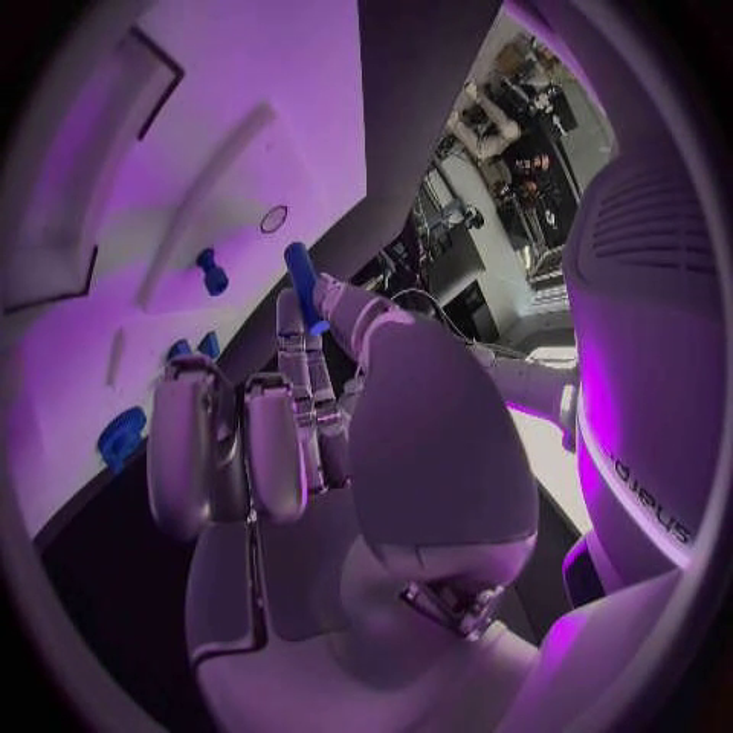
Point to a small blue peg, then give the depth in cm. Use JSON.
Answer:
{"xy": [213, 274], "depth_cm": 9.3}

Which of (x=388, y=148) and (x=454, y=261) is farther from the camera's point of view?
(x=454, y=261)

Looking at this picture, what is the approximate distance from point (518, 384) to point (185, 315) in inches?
20.75

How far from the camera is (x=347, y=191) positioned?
0.560 ft

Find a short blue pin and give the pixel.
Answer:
(306, 284)

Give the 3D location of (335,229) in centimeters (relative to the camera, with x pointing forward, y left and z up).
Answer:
(22.8, 3.3, 13.2)

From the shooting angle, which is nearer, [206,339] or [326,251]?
[206,339]

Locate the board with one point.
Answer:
[199,138]

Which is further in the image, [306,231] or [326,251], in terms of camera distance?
[326,251]

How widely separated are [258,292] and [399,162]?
0.648 ft

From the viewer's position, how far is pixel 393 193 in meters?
0.26

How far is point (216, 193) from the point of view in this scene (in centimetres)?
6.8

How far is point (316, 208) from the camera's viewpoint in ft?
0.52

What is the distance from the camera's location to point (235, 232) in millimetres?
101

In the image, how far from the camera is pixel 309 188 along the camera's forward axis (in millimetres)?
127

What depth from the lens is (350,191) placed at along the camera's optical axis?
0.18 metres

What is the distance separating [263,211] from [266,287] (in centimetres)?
11.6

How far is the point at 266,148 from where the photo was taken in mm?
72

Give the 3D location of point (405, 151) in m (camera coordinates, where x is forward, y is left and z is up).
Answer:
(0.173, -0.046, 0.184)

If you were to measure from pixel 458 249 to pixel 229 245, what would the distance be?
154.3cm
